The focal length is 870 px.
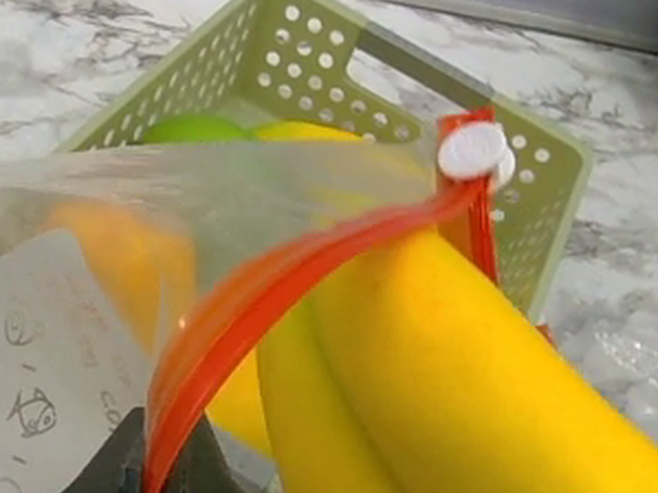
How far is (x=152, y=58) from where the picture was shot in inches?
21.63

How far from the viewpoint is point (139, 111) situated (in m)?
0.409

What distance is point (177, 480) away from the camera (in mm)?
103

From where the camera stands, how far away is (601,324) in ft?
1.754

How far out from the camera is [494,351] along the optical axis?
14.7 centimetres

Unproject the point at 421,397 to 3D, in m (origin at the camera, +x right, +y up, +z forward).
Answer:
(0.015, -0.026, 0.148)

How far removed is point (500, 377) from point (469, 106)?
0.372 metres

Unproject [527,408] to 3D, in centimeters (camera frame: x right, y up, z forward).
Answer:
(3.1, -2.6, 14.0)

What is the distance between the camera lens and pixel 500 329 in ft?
0.497

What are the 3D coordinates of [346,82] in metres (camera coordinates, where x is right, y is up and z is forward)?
(0.009, 0.097, 0.531)

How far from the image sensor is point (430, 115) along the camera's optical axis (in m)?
0.617

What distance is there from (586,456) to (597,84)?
2.111 feet

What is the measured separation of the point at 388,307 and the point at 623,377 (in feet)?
1.289

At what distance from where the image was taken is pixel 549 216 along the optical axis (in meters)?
0.482

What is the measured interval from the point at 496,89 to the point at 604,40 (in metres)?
0.171

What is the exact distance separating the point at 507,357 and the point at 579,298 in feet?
1.359

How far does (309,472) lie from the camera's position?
0.578 ft
